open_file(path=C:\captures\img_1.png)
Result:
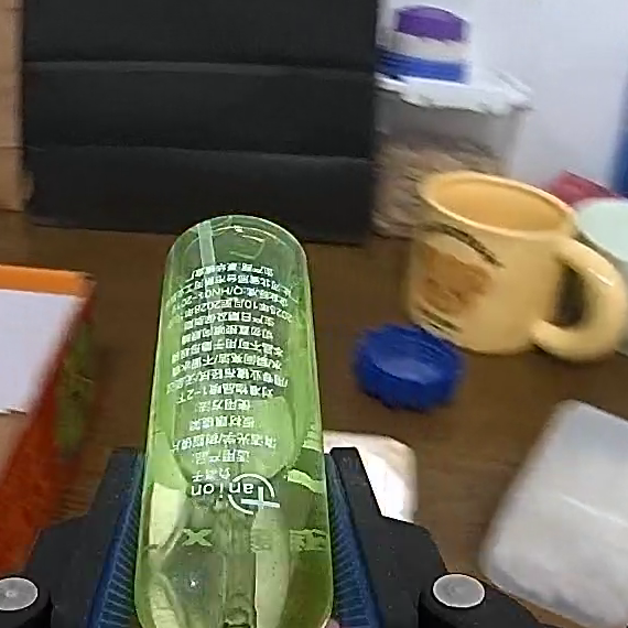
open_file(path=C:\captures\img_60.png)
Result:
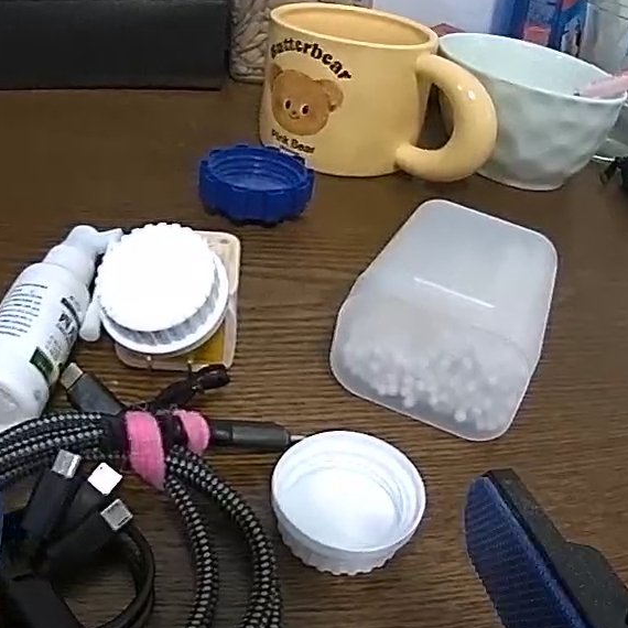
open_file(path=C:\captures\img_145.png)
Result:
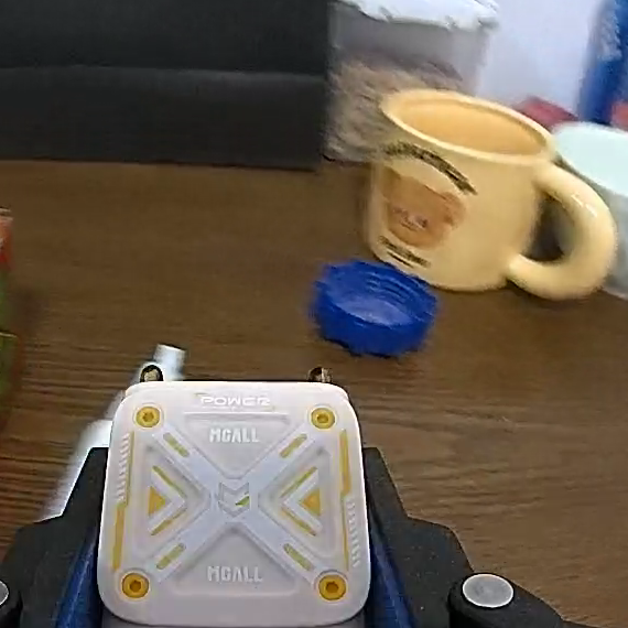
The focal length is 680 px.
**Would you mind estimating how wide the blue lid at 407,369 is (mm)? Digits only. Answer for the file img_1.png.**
54

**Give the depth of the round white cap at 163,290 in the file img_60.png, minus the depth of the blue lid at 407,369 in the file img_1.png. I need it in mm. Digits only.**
-125

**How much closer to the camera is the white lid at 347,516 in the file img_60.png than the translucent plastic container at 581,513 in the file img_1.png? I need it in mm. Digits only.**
36

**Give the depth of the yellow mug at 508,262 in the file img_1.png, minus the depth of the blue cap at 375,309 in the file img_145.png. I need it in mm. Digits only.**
51

